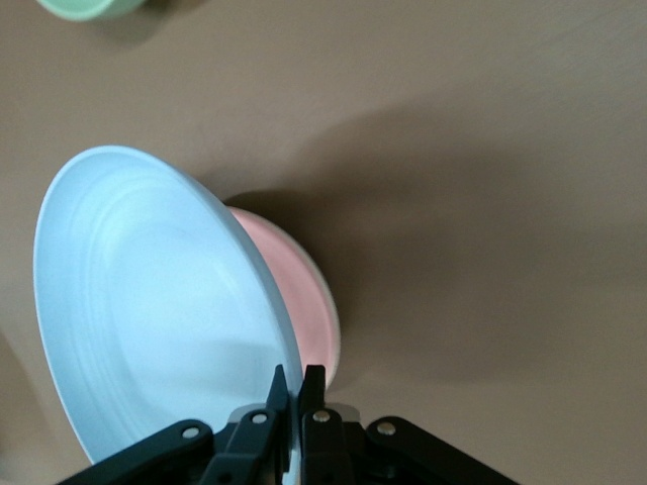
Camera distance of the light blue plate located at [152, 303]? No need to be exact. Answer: 210 millimetres.
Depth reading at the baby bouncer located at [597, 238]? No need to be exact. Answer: Not in view.
